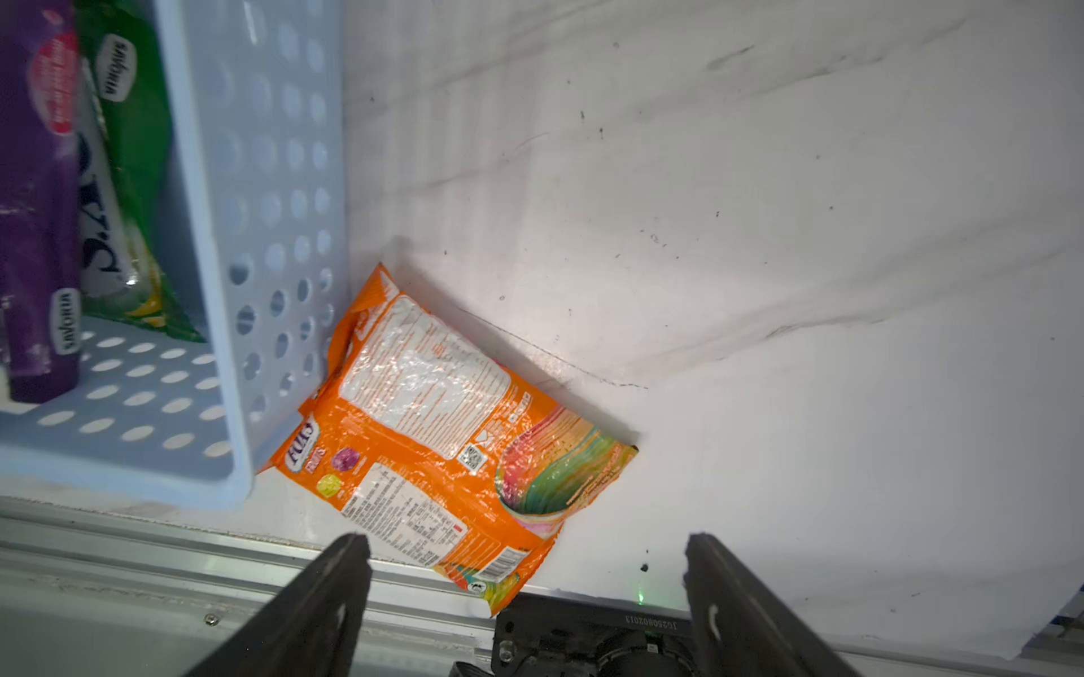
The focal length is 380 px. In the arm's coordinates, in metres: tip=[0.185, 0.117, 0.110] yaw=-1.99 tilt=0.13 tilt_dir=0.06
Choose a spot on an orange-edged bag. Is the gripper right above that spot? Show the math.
Orange-edged bag: at (457, 464)
Where the gripper would land: (541, 384)
Error right in the image: about -0.040 m
Error up in the image: about -0.038 m
Image right, in the arm's axes = (cos(yaw), sin(yaw)) = (cos(-1.99), sin(-1.99)) = (-0.407, -0.913)
Image up, in the arm's axes = (-sin(yaw), cos(yaw)) = (0.913, -0.407)
Move = error right * image right + error up * image up = -0.040 * (-0.407, -0.913) + (-0.038) * (0.913, -0.407) = (-0.018, 0.052) m
New position = tip + move = (0.185, 0.117) + (-0.018, 0.052) = (0.167, 0.169) m
Distance to move = sqrt((-0.018)^2 + 0.052^2) = 0.055 m
Lined up (within 0.02 m)? 0.055 >= 0.02, so no
